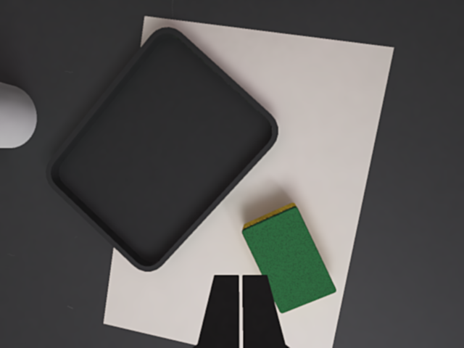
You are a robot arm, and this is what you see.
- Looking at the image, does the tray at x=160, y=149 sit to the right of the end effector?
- nope
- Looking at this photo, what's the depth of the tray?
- 12.7 in
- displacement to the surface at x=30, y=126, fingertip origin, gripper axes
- 9.3 in left, then 1.1 in up, then 9.5 in forward
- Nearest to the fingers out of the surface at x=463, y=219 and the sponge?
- the sponge
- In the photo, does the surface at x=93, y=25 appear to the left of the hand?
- yep
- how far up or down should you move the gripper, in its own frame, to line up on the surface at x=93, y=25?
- 5.3 in up
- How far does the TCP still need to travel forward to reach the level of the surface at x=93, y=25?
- 10.5 in
